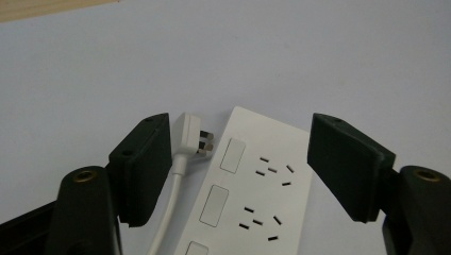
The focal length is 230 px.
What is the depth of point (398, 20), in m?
0.329
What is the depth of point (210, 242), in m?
0.169
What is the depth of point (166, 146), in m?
0.097
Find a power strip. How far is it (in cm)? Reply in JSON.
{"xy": [246, 218], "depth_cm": 17.8}
